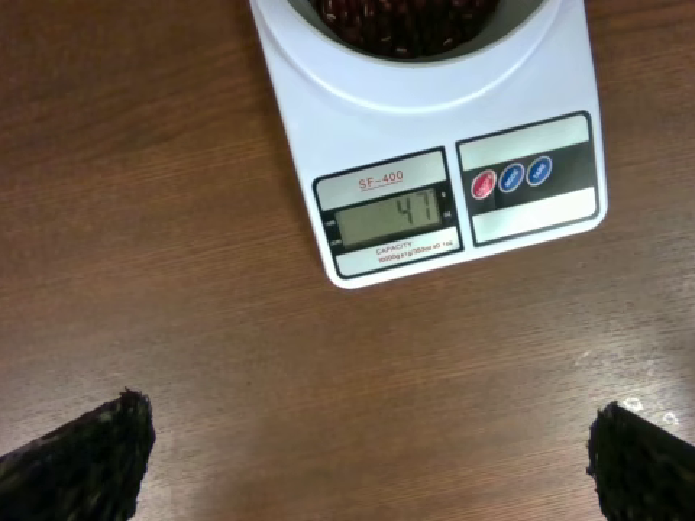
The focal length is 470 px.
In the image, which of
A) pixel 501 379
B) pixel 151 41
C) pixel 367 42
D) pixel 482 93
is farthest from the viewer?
pixel 501 379

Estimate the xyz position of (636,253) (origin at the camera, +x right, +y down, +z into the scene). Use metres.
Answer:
(0.165, -0.004, 0.257)

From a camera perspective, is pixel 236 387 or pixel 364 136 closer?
pixel 364 136

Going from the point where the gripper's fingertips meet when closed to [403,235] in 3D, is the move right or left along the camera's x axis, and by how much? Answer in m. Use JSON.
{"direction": "right", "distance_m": 0.024}

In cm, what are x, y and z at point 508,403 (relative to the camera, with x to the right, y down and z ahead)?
(9.8, 8.6, 27.7)

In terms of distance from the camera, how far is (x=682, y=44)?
0.772 feet

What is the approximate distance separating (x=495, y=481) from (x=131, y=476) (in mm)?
257

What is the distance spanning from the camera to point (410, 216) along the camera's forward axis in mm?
241

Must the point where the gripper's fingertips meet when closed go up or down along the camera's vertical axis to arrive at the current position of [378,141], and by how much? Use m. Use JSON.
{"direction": "up", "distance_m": 0.092}

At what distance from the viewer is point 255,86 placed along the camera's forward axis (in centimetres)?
25.2

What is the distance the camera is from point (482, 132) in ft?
0.747

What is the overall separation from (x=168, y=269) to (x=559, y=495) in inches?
10.87

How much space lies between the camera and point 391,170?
0.768 ft

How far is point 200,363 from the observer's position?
0.282 meters

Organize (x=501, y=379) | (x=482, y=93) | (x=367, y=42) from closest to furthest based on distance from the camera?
(x=367, y=42), (x=482, y=93), (x=501, y=379)

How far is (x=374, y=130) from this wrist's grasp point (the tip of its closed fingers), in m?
0.166

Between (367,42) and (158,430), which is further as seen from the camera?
(158,430)

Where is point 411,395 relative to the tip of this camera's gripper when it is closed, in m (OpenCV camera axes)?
(0.033, 0.047, 0.184)

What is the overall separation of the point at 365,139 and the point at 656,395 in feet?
0.763

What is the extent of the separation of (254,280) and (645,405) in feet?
0.811

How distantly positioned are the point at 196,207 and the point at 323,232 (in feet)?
0.247

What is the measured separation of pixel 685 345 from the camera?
0.265 meters

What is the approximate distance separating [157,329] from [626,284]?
27.3cm

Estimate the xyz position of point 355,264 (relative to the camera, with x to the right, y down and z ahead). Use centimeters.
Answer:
(0.5, 0.2, 24.9)

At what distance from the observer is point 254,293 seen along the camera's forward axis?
0.893ft

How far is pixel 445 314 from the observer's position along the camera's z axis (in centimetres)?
26.9
